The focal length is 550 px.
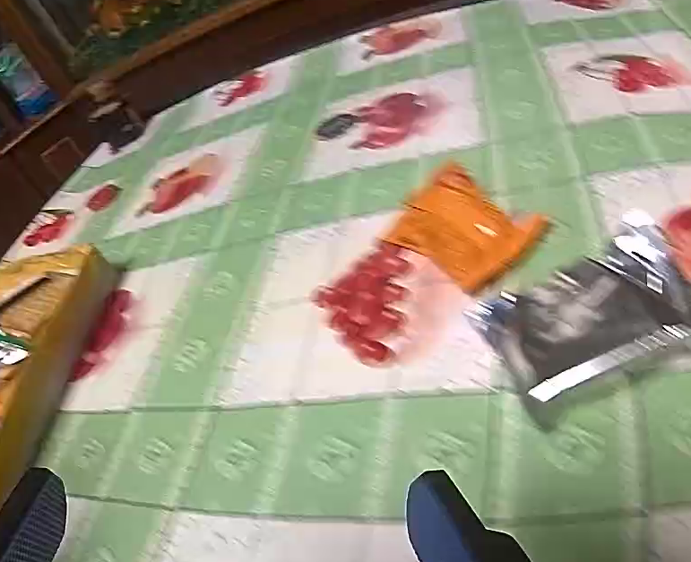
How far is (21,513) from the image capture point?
0.265ft

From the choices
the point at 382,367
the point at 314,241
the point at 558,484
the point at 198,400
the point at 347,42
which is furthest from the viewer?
the point at 347,42

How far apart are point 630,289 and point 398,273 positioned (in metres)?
0.128

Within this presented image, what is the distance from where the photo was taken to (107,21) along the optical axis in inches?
50.79

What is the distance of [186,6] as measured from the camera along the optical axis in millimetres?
1230

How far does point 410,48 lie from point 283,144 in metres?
0.176

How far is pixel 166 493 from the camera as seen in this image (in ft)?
0.788

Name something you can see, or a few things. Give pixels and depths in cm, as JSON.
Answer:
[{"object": "silver-black packet", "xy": [591, 323], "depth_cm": 19.8}, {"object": "orange packet", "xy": [470, 229], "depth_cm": 27.2}, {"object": "fruit-print tablecloth", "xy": [290, 430], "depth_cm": 24.3}]

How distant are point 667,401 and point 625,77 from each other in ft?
0.883

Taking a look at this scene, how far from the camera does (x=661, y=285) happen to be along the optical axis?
19.4cm

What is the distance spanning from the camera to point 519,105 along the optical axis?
1.231 feet

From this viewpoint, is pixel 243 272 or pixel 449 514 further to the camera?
pixel 243 272

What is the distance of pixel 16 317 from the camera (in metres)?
0.318

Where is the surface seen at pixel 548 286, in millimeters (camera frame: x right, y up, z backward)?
(86, -1, -222)

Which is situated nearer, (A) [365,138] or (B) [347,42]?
(A) [365,138]

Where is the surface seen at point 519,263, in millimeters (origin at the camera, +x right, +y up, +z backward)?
(88, 10, -268)

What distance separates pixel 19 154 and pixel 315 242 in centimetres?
141.9

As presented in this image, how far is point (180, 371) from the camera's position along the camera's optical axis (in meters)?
0.302
